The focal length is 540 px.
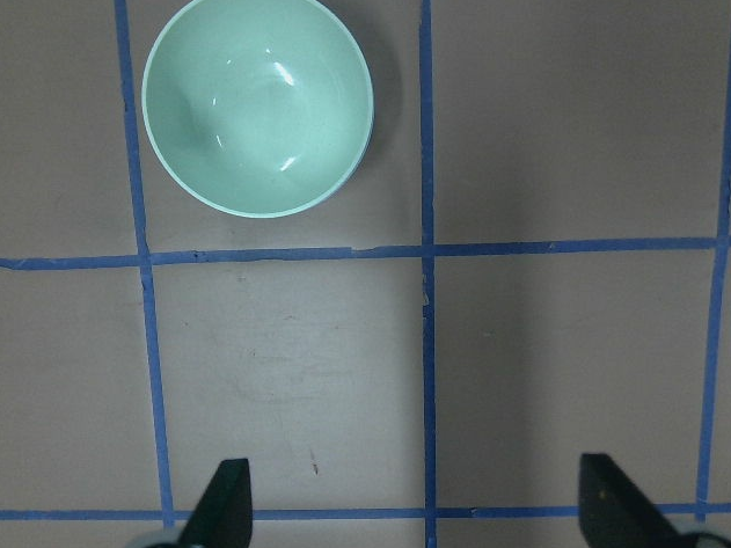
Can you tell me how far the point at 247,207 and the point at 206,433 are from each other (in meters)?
0.222

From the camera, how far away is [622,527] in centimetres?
11.9

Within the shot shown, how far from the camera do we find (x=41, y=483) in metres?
0.493

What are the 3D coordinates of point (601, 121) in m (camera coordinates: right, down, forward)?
(0.188, -0.122, 0.426)

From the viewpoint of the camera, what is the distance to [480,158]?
0.435 meters

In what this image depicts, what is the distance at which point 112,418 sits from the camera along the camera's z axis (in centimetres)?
48.0

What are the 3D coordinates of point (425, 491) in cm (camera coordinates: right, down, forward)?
(5.4, 19.5, 48.1)

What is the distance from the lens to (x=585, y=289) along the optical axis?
17.56 inches

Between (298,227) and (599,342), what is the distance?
10.69 inches

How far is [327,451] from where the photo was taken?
1.572ft

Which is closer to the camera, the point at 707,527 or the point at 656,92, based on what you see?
the point at 656,92

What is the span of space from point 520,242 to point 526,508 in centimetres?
23.8

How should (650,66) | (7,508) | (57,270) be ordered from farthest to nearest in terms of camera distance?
(7,508) → (57,270) → (650,66)

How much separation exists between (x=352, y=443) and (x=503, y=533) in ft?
0.523

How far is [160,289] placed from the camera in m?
0.463

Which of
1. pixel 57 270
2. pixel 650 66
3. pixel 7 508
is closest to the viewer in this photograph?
pixel 650 66

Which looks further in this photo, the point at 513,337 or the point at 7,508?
the point at 7,508

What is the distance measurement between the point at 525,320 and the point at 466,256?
2.92 inches

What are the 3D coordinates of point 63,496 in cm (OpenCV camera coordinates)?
(-27.8, 20.5, 49.4)

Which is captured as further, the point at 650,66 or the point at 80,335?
the point at 80,335

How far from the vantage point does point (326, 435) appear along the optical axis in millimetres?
477

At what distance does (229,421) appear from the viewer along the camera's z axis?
479 millimetres

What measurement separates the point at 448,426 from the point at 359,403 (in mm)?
81
